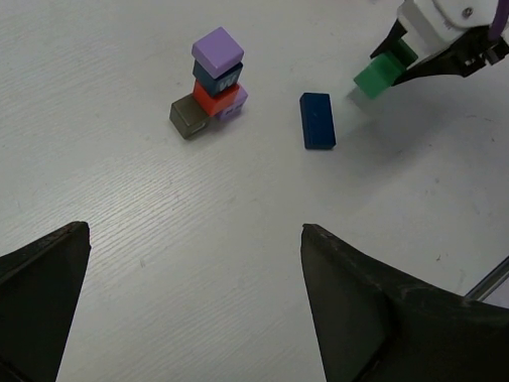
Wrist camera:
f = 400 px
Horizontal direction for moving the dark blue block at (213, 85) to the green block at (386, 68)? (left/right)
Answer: right
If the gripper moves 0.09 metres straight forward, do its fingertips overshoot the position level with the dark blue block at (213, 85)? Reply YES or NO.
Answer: NO
